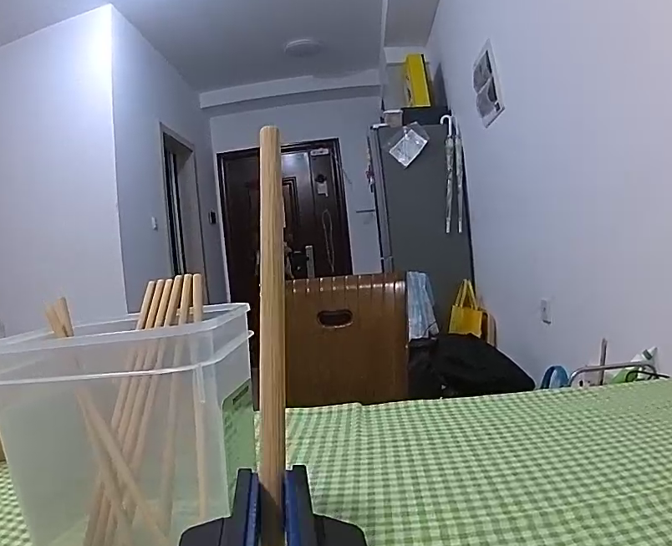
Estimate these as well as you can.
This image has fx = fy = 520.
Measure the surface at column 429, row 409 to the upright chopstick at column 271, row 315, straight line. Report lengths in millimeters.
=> 567 mm
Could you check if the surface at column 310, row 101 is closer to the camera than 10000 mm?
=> yep
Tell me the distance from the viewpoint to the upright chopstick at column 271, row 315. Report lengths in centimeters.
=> 13.6 cm
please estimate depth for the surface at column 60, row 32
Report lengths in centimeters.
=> 269.7 cm
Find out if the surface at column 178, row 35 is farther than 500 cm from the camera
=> nope
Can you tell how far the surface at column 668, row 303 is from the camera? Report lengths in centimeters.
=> 102.5 cm
